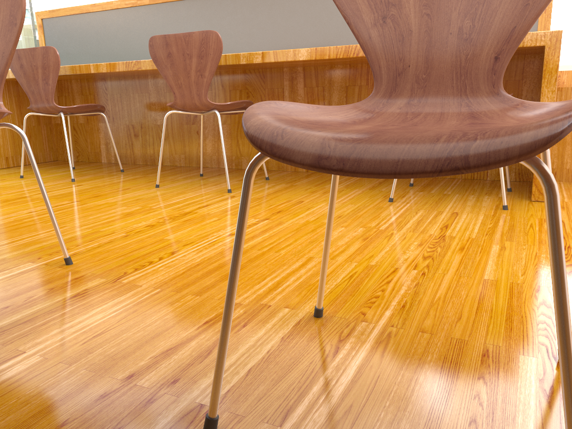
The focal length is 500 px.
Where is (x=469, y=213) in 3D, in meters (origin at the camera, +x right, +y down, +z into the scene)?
(0.63, 0.00, 1.71)

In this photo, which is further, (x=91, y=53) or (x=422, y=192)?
(x=91, y=53)

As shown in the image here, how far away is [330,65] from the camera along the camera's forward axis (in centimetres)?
250

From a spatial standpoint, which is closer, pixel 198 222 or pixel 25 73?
pixel 198 222

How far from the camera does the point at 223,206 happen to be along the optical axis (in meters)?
1.92

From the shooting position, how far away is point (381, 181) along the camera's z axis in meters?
2.38

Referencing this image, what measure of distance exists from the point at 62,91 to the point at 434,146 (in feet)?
11.5

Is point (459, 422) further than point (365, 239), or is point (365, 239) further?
point (365, 239)

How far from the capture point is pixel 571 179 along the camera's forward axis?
2.22 m

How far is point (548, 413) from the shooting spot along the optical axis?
64 centimetres

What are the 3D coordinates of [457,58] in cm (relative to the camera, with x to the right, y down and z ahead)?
(24, -22, 70)

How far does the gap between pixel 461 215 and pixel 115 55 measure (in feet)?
8.22

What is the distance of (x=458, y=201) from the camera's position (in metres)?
1.89

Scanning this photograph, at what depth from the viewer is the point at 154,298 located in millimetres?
1043

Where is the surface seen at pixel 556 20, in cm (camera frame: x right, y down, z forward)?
(436, -312, 797)

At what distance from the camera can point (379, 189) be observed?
7.13 ft

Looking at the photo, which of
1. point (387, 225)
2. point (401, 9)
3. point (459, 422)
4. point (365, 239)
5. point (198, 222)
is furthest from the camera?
point (198, 222)

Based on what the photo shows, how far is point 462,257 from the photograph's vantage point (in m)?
1.25

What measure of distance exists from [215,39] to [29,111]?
1.94 meters

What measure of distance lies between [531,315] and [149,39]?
193 cm

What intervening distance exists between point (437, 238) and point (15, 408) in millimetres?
1109

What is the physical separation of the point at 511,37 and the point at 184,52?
1707 mm

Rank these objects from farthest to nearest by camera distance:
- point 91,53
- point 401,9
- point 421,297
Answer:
point 91,53, point 421,297, point 401,9
